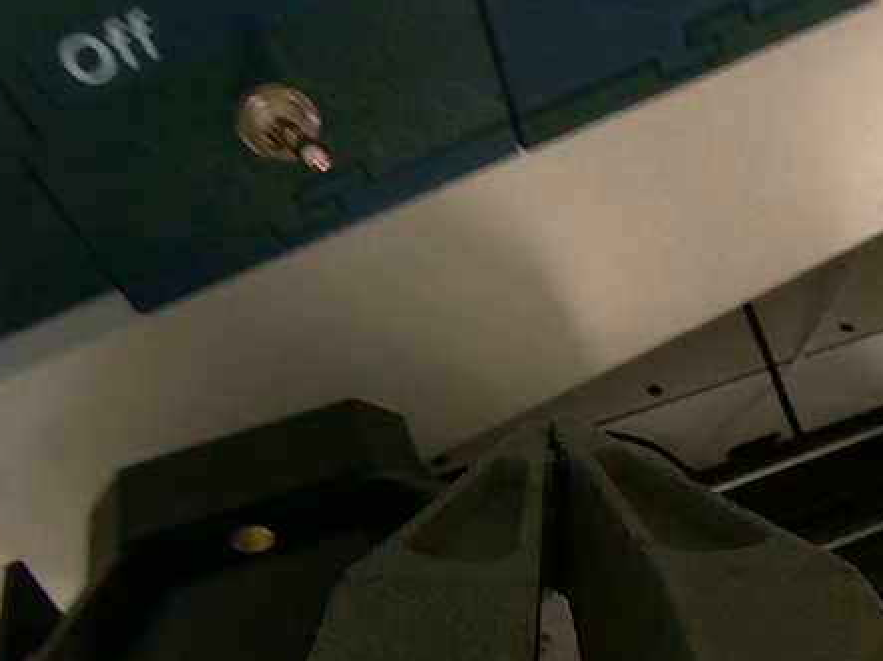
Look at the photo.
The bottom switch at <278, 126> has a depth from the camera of 19 centimetres.
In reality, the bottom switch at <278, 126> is 2 centimetres wide.
